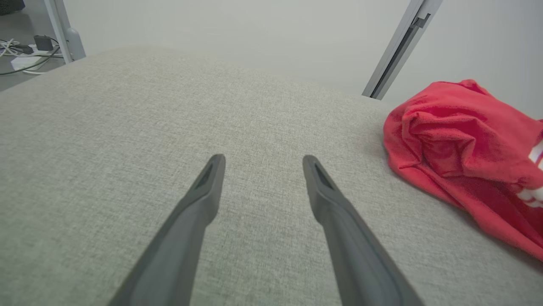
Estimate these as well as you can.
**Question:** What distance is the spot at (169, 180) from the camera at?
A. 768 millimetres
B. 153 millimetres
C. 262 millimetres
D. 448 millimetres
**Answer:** B

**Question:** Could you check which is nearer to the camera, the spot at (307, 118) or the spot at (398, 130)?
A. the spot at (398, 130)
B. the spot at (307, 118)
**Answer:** A

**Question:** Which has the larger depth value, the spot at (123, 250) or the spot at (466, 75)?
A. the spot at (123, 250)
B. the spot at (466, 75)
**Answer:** B

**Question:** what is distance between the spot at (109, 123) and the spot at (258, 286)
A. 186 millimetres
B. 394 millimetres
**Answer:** A

